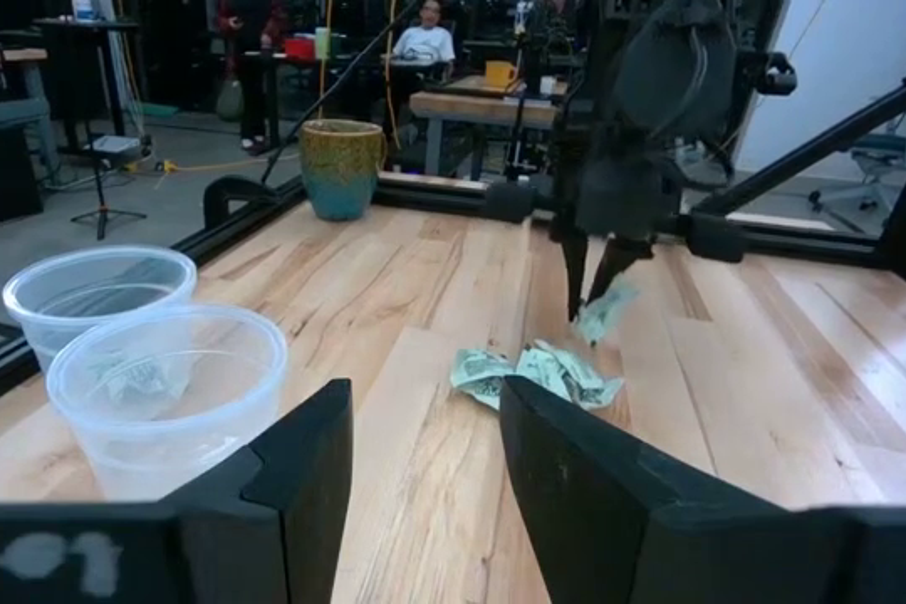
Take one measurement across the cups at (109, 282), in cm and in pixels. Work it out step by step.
Physical size ≈ 10.4 cm
Edges: (21, 325), (175, 250)
Size in pixels = sqrt((175 - 21)^2 + (325 - 250)^2) = 171 px
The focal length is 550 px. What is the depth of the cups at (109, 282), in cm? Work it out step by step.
Depth = focal length * physical size / size in pixels = 550 * 10.4 / 171 = 33.5 cm
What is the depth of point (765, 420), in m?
0.369
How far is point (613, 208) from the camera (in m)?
0.347
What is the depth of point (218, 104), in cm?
458.0
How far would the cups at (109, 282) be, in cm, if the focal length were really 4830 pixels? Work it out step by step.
Depth = focal length * physical size / size in pixels = 4830 * 10.4 / 171 = 293.8 cm
